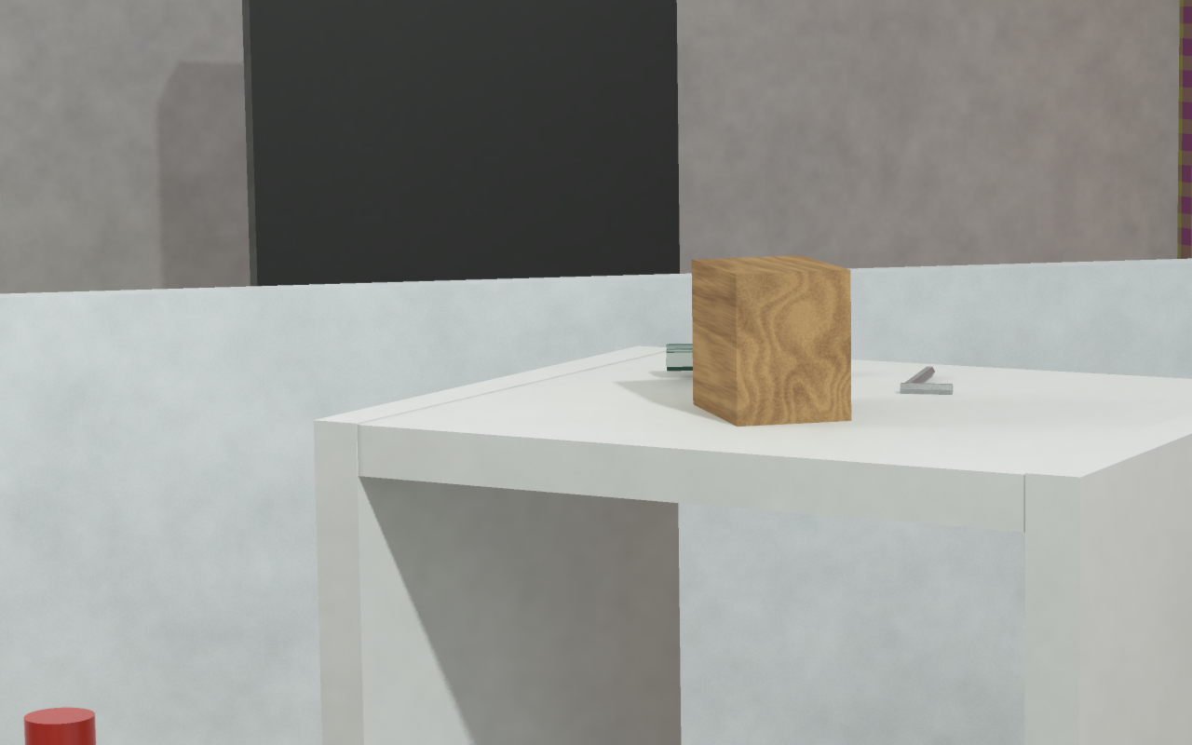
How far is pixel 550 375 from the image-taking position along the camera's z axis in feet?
3.802

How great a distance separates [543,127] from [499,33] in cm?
9.9

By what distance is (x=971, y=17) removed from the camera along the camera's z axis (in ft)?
13.571

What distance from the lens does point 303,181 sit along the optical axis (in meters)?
3.021

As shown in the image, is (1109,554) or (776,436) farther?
(776,436)

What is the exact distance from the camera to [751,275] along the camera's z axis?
3.366 feet

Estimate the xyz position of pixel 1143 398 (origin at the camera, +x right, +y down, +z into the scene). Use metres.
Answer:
(0.185, 0.009, 1.083)

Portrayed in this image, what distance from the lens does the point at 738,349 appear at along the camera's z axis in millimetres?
1028

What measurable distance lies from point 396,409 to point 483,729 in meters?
0.126

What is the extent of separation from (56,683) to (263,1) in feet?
4.959

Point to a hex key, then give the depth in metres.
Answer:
(922, 387), 1.099 metres

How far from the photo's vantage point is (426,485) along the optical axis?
108.6 cm

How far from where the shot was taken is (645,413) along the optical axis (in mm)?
1065

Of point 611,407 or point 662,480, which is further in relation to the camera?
point 611,407

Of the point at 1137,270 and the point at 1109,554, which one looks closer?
the point at 1109,554

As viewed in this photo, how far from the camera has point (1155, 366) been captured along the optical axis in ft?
5.347

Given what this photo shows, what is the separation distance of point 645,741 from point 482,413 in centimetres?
21.2

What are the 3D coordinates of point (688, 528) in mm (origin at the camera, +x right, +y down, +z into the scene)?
(47, 78, 1605)
